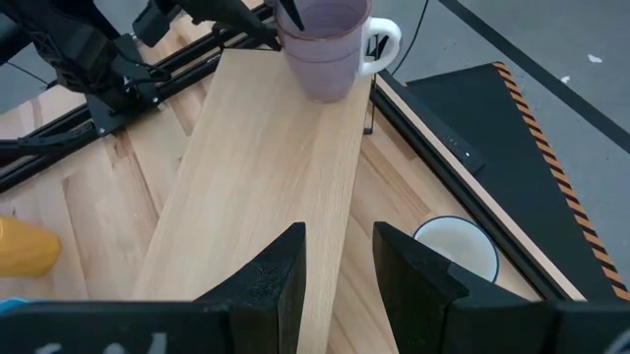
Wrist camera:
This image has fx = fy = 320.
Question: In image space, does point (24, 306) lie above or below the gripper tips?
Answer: Below.

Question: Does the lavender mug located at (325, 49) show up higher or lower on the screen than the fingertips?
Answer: Higher.

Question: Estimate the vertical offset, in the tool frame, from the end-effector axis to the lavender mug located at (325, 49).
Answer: 2.5 in up.

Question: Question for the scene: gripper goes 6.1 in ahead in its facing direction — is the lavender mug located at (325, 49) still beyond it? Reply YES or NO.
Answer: YES.

